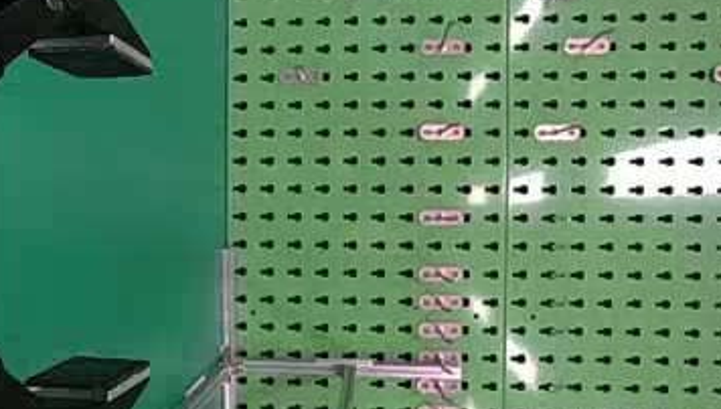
Q: Give the depth of the spot at pixel column 667, row 169 relative to the camera. Tell me briefly.
A: Approximately 30.0 inches.
Q: Give me the depth of the spot at pixel column 610, row 320. Tell me briefly.
A: 30.1 inches.
Q: distance camera the spot at pixel column 233, row 114
Tell me briefly.
A: About 30.8 inches from the camera.
Q: What distance is the spot at pixel column 381, row 288 from the camera at? Tell me briefly.
A: Its depth is about 30.5 inches.
Q: Find the distance between the spot at pixel column 266, row 167 and the spot at pixel column 381, row 288. Tell me briefly.
A: Close to 11.7 inches.
